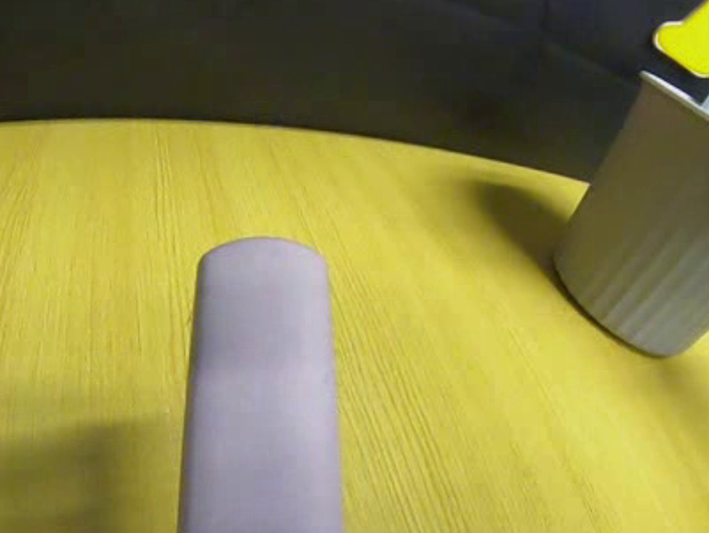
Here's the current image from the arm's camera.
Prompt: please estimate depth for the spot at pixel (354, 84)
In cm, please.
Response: 58.0cm.

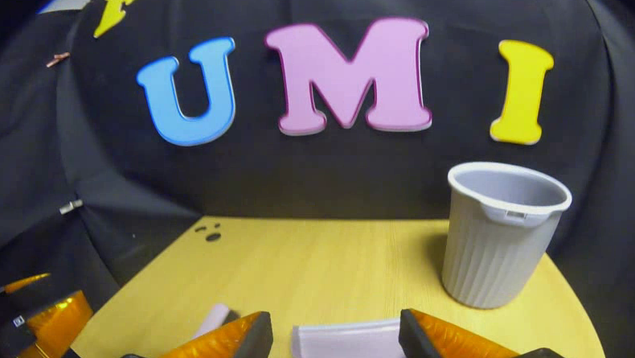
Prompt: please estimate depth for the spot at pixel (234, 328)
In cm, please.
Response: 10.4cm.

